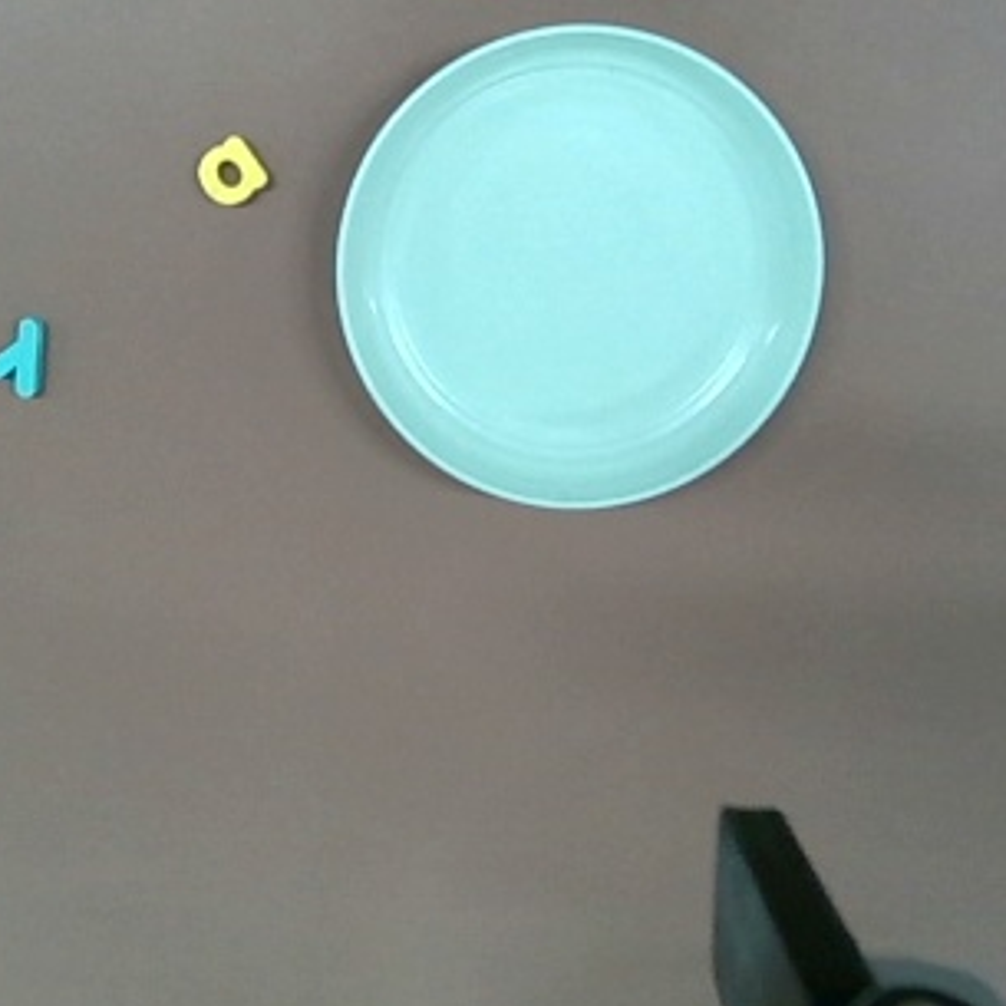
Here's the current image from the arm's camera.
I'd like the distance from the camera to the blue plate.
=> ~54.1 cm.
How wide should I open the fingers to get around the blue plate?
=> ~19.9 cm.
